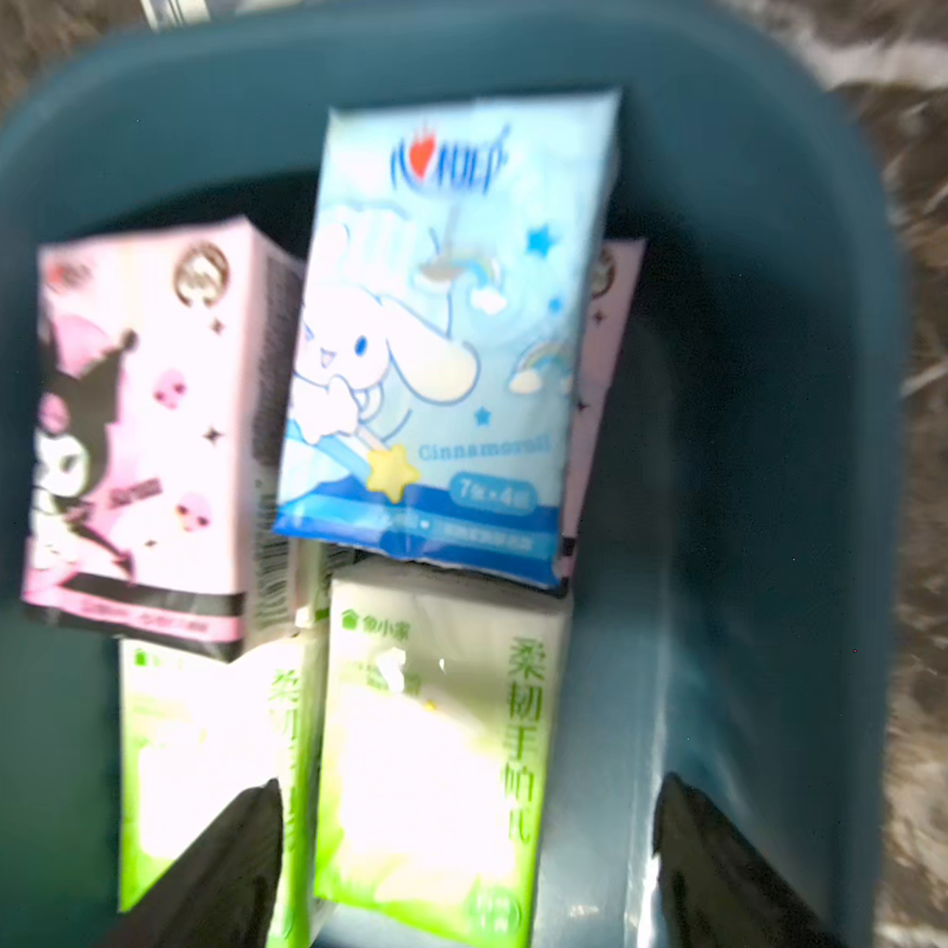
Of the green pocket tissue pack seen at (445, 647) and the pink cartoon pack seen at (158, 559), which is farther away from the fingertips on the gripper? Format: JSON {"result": "pink cartoon pack"}
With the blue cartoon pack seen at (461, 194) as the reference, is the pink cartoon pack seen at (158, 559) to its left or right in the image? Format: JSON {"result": "left"}
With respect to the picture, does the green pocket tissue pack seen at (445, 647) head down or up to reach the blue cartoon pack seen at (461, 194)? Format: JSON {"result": "up"}
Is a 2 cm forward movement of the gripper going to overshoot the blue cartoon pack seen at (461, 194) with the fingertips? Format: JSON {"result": false}
